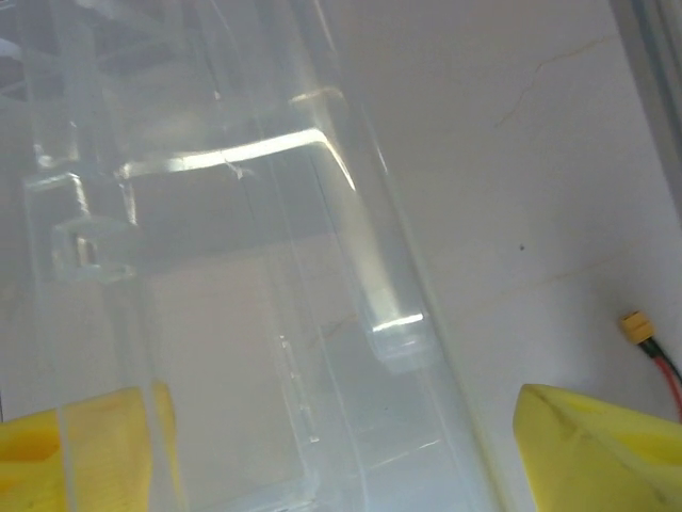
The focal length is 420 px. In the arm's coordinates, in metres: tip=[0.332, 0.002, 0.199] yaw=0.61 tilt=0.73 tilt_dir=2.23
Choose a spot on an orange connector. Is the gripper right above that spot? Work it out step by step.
Orange connector: pixel (636, 325)
Going straight down, the gripper lands at: (355, 380)
Error right in the picture ≈ 0.178 m
Error up in the picture ≈ 0.034 m
Picture right, in the arm's axes = (cos(yaw), sin(yaw)) = (cos(0.61), sin(0.61)) = (0.820, 0.573)
Picture up, in the arm's axes = (-sin(yaw), cos(yaw)) = (-0.573, 0.820)
Move = error right × picture right + error up × picture up = 0.178 × (0.820, 0.573) + 0.034 × (-0.573, 0.820) = (0.126, 0.130) m
New position = tip + move = (0.332, 0.002) + (0.126, 0.130) = (0.458, 0.132) m
Distance to move = √(0.126² + 0.130²) = 0.181 m
Lined up (within 0.02 m)? 0.181 ≥ 0.02, so no
